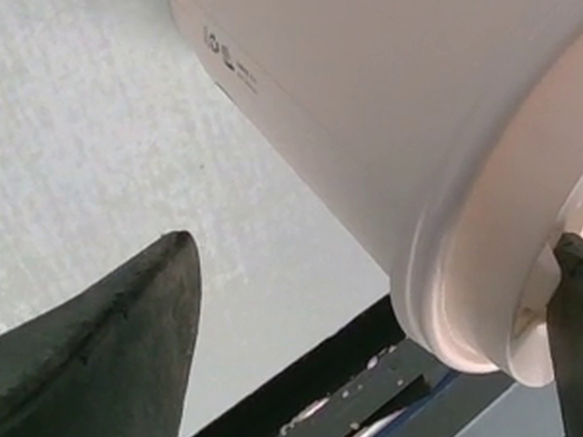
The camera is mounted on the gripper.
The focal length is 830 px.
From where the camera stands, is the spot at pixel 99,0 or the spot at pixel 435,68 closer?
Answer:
the spot at pixel 435,68
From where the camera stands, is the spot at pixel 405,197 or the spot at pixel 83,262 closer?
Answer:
the spot at pixel 405,197
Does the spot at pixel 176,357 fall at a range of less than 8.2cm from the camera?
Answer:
no
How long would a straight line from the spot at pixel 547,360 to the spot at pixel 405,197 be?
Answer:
approx. 4.3cm
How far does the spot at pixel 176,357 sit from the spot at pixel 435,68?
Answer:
approx. 6.2cm
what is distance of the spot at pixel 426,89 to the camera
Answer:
approx. 13.1cm
